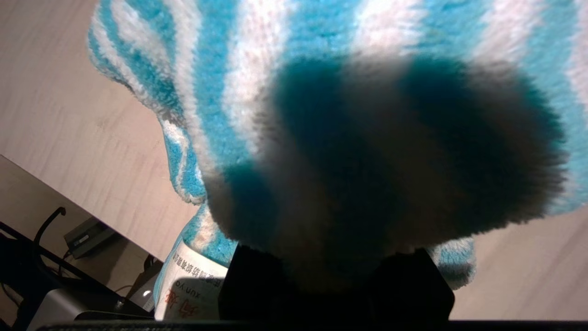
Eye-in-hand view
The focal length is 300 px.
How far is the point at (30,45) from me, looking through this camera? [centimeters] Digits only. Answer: 28.5
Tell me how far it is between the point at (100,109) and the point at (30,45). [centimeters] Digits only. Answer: 10.4
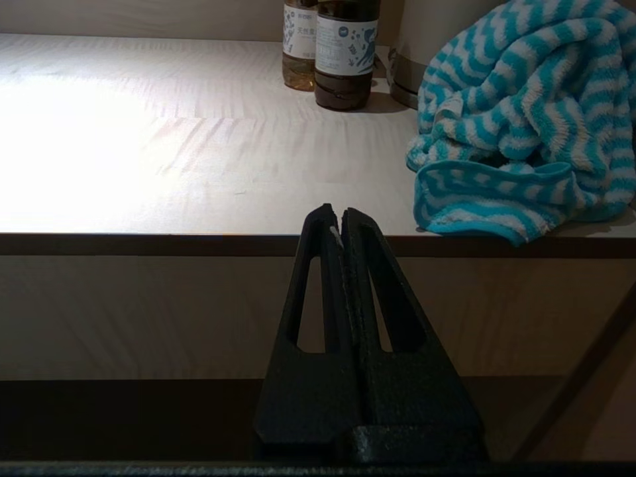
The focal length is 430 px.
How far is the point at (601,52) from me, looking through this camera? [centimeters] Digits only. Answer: 30.0
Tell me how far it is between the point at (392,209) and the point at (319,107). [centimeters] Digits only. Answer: 20.7
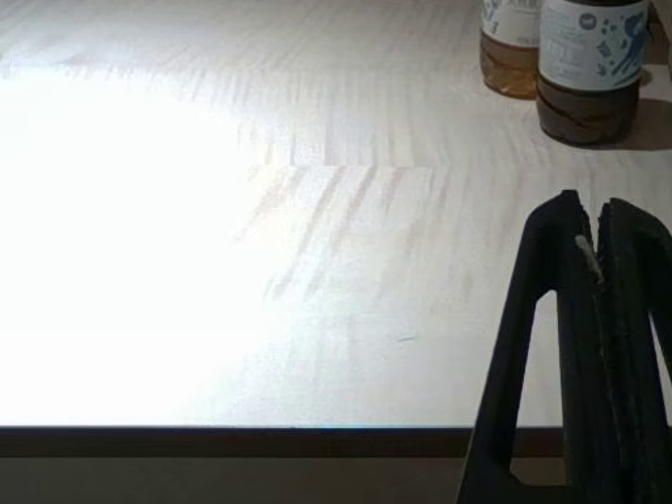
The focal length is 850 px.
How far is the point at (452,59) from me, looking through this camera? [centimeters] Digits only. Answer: 62.0
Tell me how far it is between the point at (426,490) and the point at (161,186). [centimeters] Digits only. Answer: 23.9
